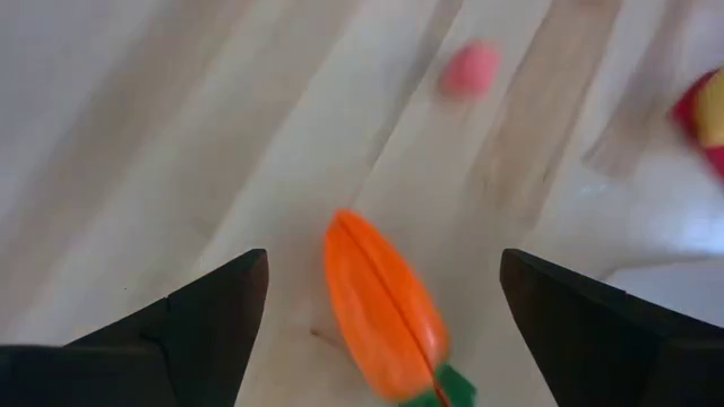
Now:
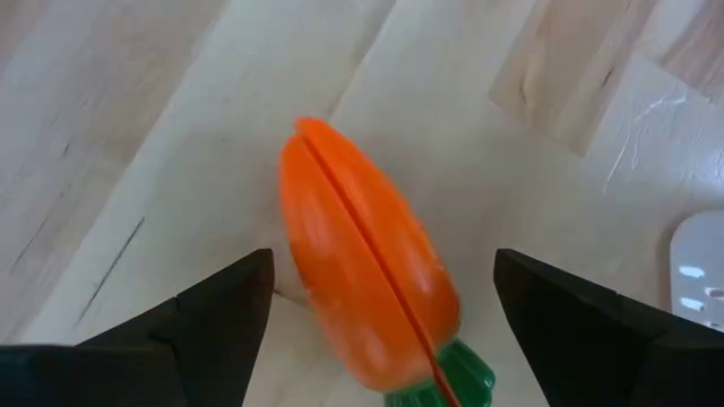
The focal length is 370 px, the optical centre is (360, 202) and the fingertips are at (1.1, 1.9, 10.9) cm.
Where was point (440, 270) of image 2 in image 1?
[438, 316]
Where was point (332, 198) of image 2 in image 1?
[361, 263]
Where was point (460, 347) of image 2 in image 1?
[452, 370]
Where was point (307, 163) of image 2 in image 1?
[343, 239]
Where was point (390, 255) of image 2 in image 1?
[403, 304]
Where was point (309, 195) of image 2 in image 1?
[347, 262]
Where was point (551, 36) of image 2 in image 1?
[506, 146]
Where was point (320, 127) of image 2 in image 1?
[352, 214]
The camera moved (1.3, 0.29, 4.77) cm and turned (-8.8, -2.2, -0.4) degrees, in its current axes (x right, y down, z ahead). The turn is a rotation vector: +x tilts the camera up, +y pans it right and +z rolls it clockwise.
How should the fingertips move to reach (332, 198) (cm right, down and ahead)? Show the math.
In image 1: (361, 263)
Lens distortion: small
With the camera's turn undone = (361, 263) rotated by (8.8, 2.2, 0.4) degrees = (375, 206)
Shift in x = 375 − 332 = 43 px
Pixels from centre = 375 − 360 = 15 px
Depth = (focal length × move right − pixels from centre × move ahead) ÷ shift = (370 × 1.3 − 15 × 4.77) ÷ 43 = (481 − 71.55) ÷ 43 = 409.45 ÷ 43 = 9.5 cm
Right of the camera = (x − centre x) × depth ÷ focal length = (332 − 360) × 9.5 ÷ 370 = -0.7 cm
Down from the camera = (y − centre y) × depth ÷ focal length = (198 − 202) × 9.5 ÷ 370 = -0.1 cm
Offset = (right, down, depth) − fingertips = (-0.7, -0.1, 9.5) − (1.1, 1.9, 10.9) = (-1.8, -2.0, -1.4) cm
Would closing now pinch that exact spot? no
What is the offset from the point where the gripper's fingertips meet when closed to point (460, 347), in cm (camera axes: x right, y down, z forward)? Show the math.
In image 1: (452, 370)
Lens distortion: small
With the camera's turn undone = (452, 370) rotated by (8.8, 2.2, 0.4) degrees = (461, 307)
Shift in y = 307 − 347 = -40 px
Pixels from centre = 307 − 202 = 105 px
Depth = (focal length × move down − pixels from centre × move ahead) ÷ shift = (370 × 0.29 − 105 × 4.77) ÷ (-40) = (107.3 − 500.85) ÷ (-40) = -393.55 ÷ (-40) = 9.8 cm
Right of the camera = (x − centre x) × depth ÷ focal length = (460 − 360) × 9.8 ÷ 370 = 2.6 cm
Down from the camera = (y − centre y) × depth ÷ focal length = (347 − 202) × 9.8 ÷ 370 = 3.8 cm
Offset = (right, down, depth) − fingertips = (2.6, 3.8, 9.8) − (1.1, 1.9, 10.9) = (1.5, 1.9, -1.1) cm
Would closing now pinch that exact spot? maybe
